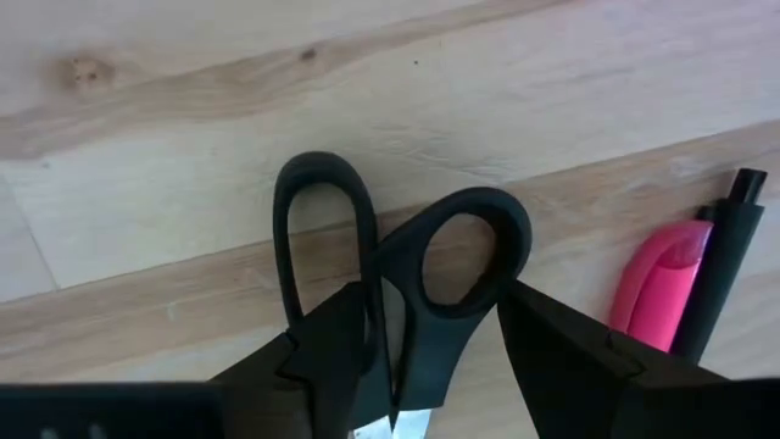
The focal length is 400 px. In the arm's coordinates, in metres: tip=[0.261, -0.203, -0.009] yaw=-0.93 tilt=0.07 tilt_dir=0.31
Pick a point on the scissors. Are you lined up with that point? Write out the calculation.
Scissors: pixel (396, 261)
Spot straight below the gripper: (429, 292)
Offset right in the image ≈ -0.010 m
Offset up in the image ≈ 0.012 m
Image right, in the arm's axes = (cos(yaw), sin(yaw)) = (cos(-0.93), sin(-0.93)) = (0.598, -0.802)
Image up, in the arm's axes = (-sin(yaw), cos(yaw)) = (0.802, 0.598)
Move = offset right · image right + offset up · image up = -0.010 · (0.598, -0.802) + 0.012 · (0.802, 0.598) = (0.004, 0.015) m
Target = tip + move = (0.261, -0.203) + (0.004, 0.015) = (0.265, -0.188) m
Distance to move = √(0.004² + 0.015²) = 0.016 m
Lined up (within 0.02 m)? 0.016 < 0.02, so yes
